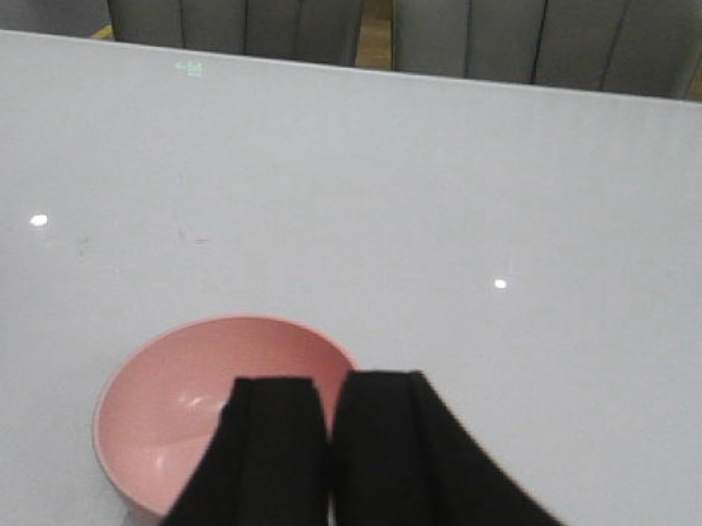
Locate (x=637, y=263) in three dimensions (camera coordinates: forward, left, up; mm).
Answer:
(570, -216, 0)

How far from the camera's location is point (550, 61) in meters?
1.179

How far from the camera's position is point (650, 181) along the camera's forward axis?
66.8cm

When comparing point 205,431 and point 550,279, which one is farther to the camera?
point 550,279

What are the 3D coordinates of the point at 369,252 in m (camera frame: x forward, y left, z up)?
(0.576, -0.015, 0.008)

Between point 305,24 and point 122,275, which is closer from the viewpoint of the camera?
point 122,275

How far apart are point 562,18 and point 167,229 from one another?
2.674ft

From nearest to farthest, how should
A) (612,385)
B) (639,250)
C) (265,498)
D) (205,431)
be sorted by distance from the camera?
(265,498) → (205,431) → (612,385) → (639,250)

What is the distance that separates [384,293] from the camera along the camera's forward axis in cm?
53.6

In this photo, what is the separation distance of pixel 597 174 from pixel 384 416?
624 mm

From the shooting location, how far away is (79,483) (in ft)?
1.303

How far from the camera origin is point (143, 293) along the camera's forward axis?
1.743ft

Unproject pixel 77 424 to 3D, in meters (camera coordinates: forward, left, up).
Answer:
(0.431, 0.159, -0.094)

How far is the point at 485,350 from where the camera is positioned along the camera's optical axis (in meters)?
0.491

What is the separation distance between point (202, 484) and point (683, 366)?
45.8 centimetres

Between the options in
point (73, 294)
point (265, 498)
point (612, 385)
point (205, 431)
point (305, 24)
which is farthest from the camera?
point (305, 24)

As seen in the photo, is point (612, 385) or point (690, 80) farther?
point (690, 80)

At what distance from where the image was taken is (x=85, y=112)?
0.790 m

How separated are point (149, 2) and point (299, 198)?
744mm

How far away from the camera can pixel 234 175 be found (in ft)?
2.213

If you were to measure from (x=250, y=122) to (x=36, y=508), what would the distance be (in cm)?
47.4

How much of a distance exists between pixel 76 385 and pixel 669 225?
0.468 m

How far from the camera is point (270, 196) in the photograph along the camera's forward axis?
2.115 ft
